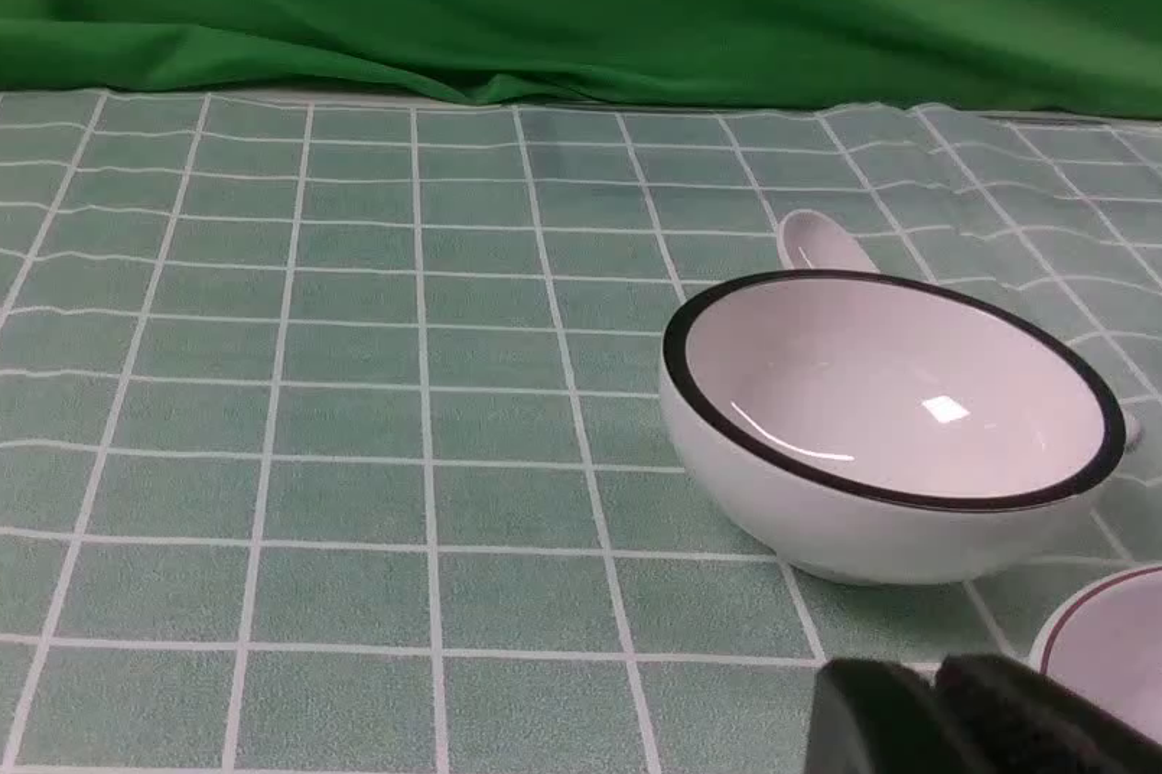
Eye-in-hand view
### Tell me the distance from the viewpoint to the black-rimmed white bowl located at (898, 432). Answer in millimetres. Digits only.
361

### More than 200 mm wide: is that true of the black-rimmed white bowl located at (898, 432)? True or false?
false

